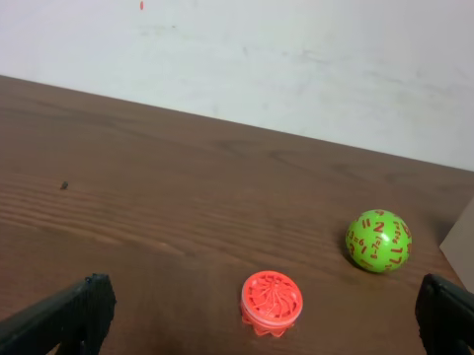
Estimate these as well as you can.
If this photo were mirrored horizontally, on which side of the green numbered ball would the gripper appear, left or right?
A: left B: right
B
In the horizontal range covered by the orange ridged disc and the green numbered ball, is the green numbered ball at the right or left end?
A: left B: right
B
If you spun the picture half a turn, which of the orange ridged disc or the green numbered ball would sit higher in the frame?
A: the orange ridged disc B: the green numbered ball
A
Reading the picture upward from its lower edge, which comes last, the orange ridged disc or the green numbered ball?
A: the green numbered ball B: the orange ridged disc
A
